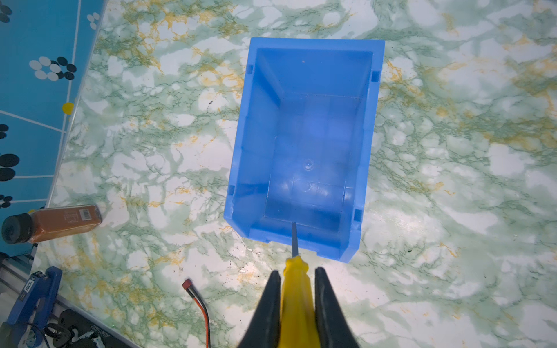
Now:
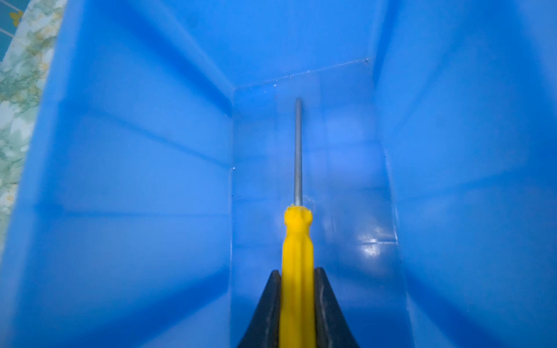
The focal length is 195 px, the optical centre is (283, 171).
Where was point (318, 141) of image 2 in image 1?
[321, 132]
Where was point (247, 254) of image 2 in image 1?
[278, 179]
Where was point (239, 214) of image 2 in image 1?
[277, 161]
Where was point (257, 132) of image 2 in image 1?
[291, 121]
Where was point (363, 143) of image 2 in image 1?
[341, 138]
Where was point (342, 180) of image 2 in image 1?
[328, 153]
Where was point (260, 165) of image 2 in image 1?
[290, 138]
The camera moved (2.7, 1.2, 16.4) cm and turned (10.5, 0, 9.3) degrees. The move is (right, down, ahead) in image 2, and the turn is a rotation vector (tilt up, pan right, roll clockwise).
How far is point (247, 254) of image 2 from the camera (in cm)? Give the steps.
In image 1: (278, 179)
Lens distortion: small, but non-square pixels can throw off triangulation
Depth by eye ≈ 15.2 cm
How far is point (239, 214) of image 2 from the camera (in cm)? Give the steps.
In image 1: (277, 161)
Lens distortion: small
Without the rotation = (277, 161) rotated by (-10.5, 0, -9.3) degrees = (278, 198)
Parallax in x = 278 − 239 = 39 px
Pixels from centre = 278 − 283 = -5 px
Depth = (focal length × move right − pixels from centre × move ahead) ÷ parallax = (195 × 2.7 − (-5) × 16.4) ÷ 39 = (526.5 − (-82)) ÷ 39 = 608.5 ÷ 39 = 15.6 cm
